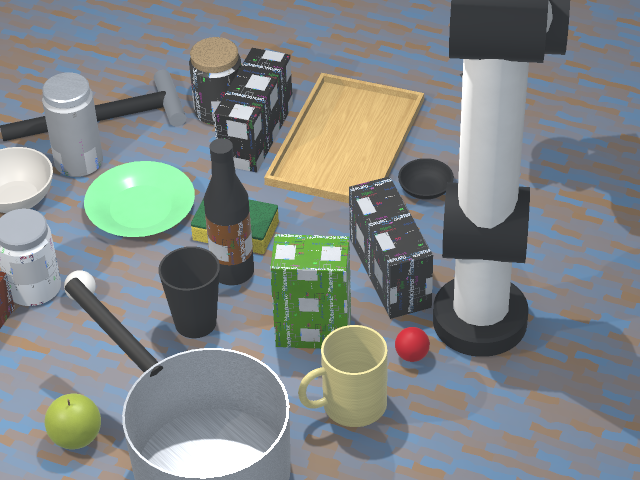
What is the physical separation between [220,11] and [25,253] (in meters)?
0.707

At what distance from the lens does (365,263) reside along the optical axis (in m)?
2.238

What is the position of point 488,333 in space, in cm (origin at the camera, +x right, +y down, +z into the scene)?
(22.0, 12.2, 211.2)

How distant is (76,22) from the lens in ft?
8.765

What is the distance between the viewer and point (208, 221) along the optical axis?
216.6 centimetres

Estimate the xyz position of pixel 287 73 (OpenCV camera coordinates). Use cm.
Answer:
(-4.9, -25.2, 244.1)

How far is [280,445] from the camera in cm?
190.7

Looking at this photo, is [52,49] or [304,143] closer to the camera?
[304,143]

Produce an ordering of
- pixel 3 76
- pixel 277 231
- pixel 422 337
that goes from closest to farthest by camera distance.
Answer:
pixel 422 337, pixel 277 231, pixel 3 76

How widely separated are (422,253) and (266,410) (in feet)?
0.971

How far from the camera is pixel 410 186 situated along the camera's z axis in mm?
2360

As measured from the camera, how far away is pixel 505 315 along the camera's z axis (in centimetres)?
213.4

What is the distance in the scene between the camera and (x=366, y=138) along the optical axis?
2441mm

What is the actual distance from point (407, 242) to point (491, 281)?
13.7 centimetres

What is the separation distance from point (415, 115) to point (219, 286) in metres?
0.449

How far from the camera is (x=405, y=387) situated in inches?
82.53

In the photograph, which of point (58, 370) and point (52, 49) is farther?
point (52, 49)
